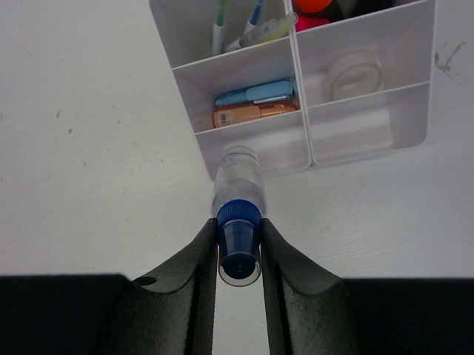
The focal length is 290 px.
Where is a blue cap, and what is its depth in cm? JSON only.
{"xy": [239, 217], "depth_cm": 12.9}
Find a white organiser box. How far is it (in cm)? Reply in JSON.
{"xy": [386, 121], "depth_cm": 30.3}
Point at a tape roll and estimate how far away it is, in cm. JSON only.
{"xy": [354, 75], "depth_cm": 27.0}
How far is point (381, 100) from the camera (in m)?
0.242
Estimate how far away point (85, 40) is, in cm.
35.7
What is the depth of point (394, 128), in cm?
29.3
